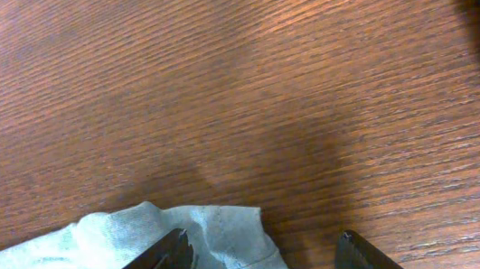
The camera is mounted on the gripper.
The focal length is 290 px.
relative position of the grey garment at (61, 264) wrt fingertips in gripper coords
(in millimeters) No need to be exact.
left: 91 millimetres, down: 36 millimetres and forward: 23 millimetres

